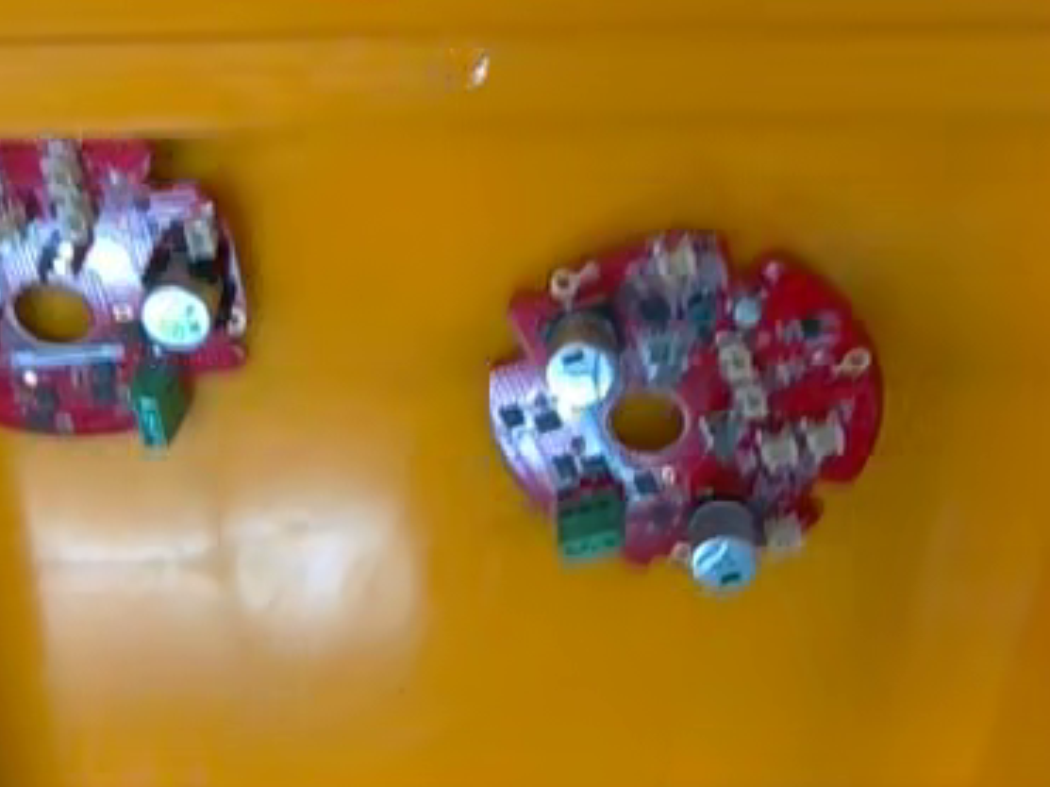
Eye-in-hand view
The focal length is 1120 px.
the circuit board near (762, 386) width (real): 3.6 inches
the green connector near (159, 400) estimated length: 0.8 inches
width of the green connector near (159, 400): 0.6 inches
the green connector near (159, 400) range from camera: 10.1 inches
depth at the circuit board near (762, 386): 10.1 inches
est. distance the circuit board near (762, 386) to the green connector near (159, 400): 5.5 inches
